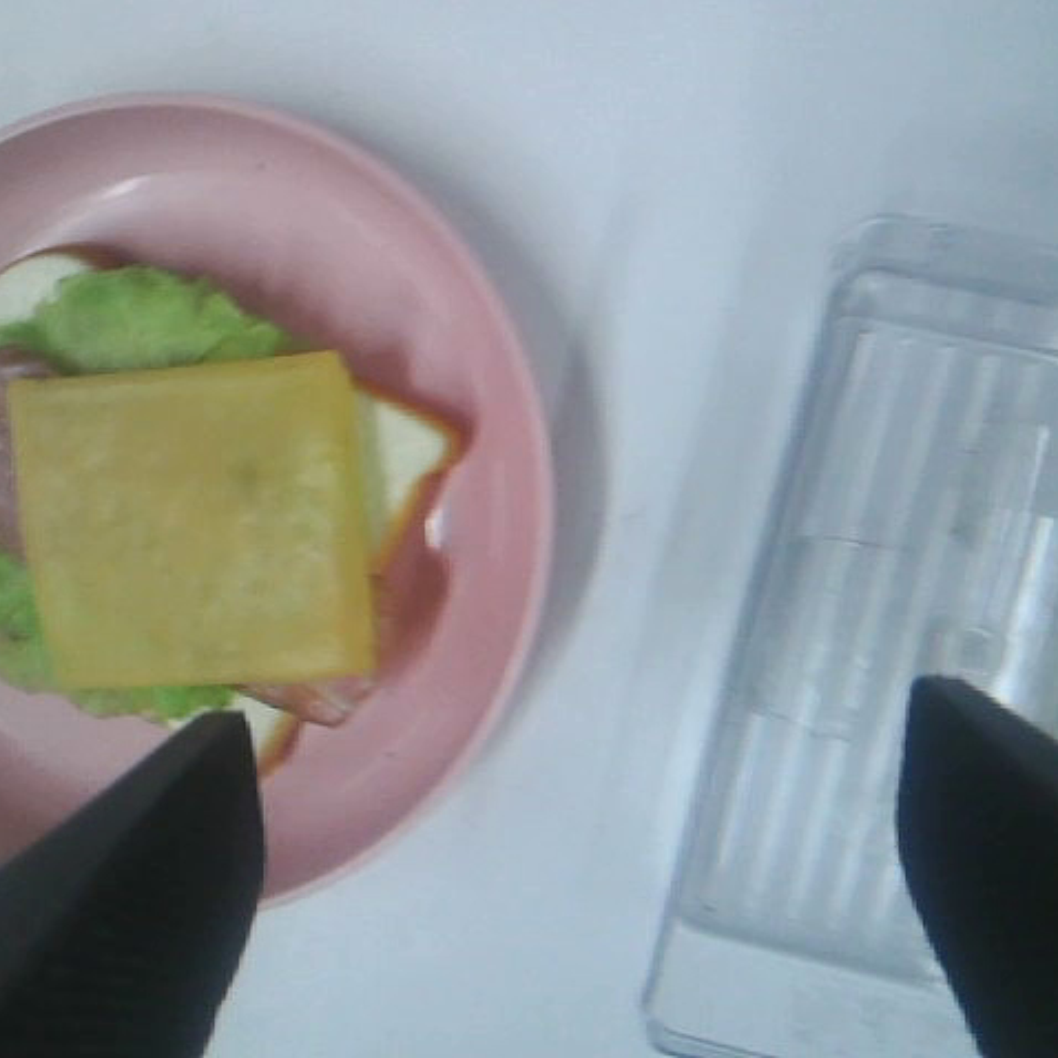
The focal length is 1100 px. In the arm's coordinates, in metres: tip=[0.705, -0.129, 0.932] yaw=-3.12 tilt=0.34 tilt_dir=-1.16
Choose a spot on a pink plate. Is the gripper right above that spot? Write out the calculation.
Pink plate: at (226, 189)
Where the gripper would land: (630, 569)
Error right in the picture ~ -0.105 m
Error up in the picture ~ 0.099 m
Picture right, in the arm's axes = (cos(yaw), sin(yaw)) = (cos(-3.12), sin(-3.12)) = (-1.000, -0.022)
Picture up, in the arm's axes = (-sin(yaw), cos(yaw)) = (0.022, -1.000)
Move = error right * picture right + error up * picture up = -0.105 * (-1.000, -0.022) + 0.099 * (0.022, -1.000) = (0.107, -0.097) m
Goal = tip + move = (0.705, -0.129) + (0.107, -0.097) = (0.812, -0.226) m
Distance to move = sqrt(0.107**2 + (-0.097)**2) = 0.144 m
Lined up (within 0.02 m)? 0.144 >= 0.02, so no
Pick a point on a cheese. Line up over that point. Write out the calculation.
Cheese: at (191, 510)
Where the gripper would land: (630, 569)
Error right in the picture ~ -0.108 m
Error up in the picture ~ 0.017 m
Picture right, in the arm's axes = (cos(yaw), sin(yaw)) = (cos(-3.12), sin(-3.12)) = (-1.000, -0.022)
Picture up, in the arm's axes = (-sin(yaw), cos(yaw)) = (0.022, -1.000)
Move = error right * picture right + error up * picture up = -0.108 * (-1.000, -0.022) + 0.017 * (0.022, -1.000) = (0.108, -0.015) m
Goal = tip + move = (0.705, -0.129) + (0.108, -0.015) = (0.813, -0.144) m
Distance to move = sqrt(0.108**2 + (-0.015)**2) = 0.109 m
Lined up to begin with (within 0.02 m)? 0.109 >= 0.02, so no
